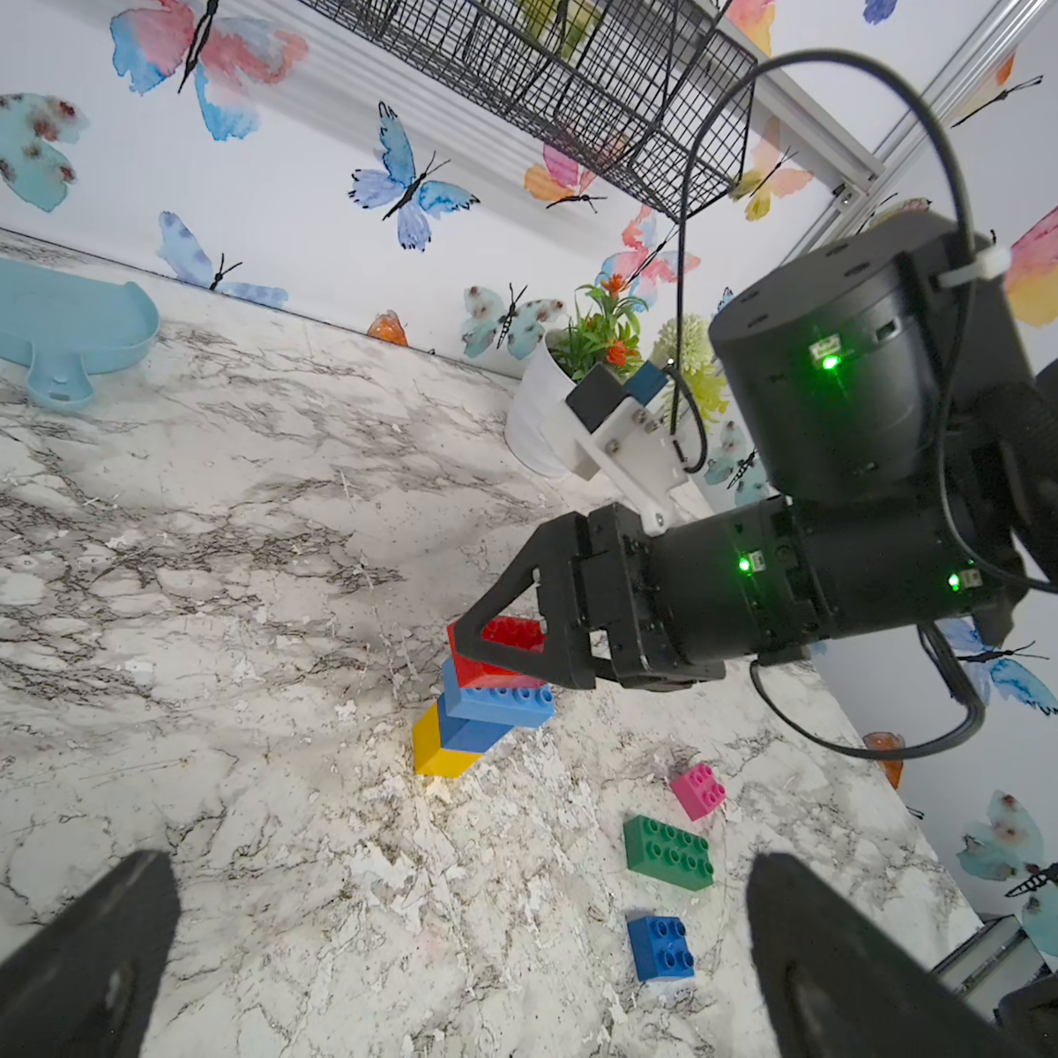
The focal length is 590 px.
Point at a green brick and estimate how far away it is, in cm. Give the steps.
Location: (662, 850)
Endpoints: (625, 838), (712, 868)
Apparent size = √((712 - 625)² + (868 - 838)²) = 92 px
True size ≈ 6.9 cm
Distance from the camera = focal length · true size / apparent size = 590 · 6.9 / 92 = 44.2 cm
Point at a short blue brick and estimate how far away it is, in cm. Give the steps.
Location: (497, 707)
Endpoints: (445, 684), (547, 719)
Apparent size = √((547 - 445)² + (719 - 684)²) = 108 px
True size ≈ 5.9 cm
Distance from the camera = focal length · true size / apparent size = 590 · 5.9 / 108 = 32.2 cm
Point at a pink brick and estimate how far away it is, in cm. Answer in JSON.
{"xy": [697, 791], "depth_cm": 47.5}
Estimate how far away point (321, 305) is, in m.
0.70
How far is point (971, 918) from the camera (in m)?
0.57
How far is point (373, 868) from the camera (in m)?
0.34
